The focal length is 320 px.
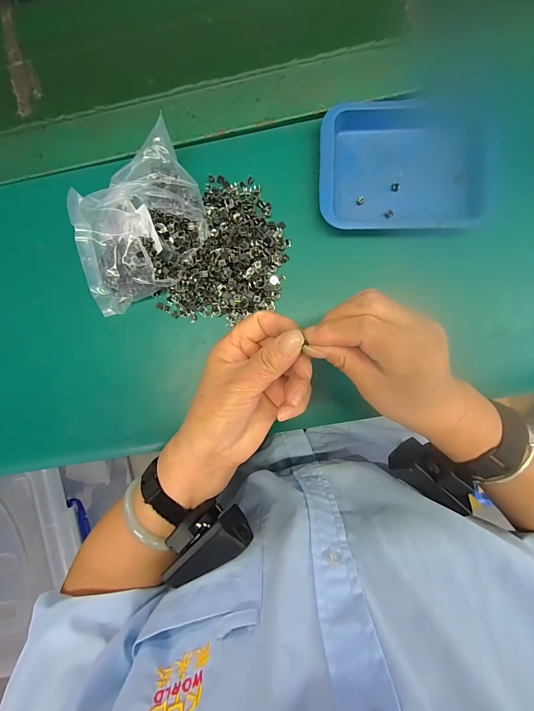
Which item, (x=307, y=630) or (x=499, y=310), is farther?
(x=499, y=310)

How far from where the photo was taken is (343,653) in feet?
0.55

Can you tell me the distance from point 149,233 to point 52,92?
215mm

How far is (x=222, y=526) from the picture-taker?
8.95 inches

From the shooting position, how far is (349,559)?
0.22 metres

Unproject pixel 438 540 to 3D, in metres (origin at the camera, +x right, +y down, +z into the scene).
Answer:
(0.119, 0.129, 0.226)

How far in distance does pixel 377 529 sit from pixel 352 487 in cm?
5.8

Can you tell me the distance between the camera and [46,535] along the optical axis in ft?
2.29

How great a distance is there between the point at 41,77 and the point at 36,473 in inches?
28.33

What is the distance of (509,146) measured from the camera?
0.32 metres

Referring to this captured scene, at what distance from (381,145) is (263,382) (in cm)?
27.5

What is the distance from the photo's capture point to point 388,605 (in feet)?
0.64

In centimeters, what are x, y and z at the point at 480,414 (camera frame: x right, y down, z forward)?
(15.4, 4.2, 23.4)

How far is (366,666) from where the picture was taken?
161mm

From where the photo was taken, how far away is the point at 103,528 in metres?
0.27

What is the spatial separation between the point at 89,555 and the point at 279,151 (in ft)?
1.35

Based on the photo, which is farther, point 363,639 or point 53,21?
point 53,21

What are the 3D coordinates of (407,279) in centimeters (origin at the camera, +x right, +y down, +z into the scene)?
(14.5, -7.9, 33.6)

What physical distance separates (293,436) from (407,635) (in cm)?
26.1

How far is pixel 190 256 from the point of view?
1.050 feet

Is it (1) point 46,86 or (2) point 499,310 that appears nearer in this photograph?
(2) point 499,310

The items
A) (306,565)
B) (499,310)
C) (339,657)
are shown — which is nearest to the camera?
(339,657)

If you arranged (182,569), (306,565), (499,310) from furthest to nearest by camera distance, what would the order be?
(499,310) → (182,569) → (306,565)
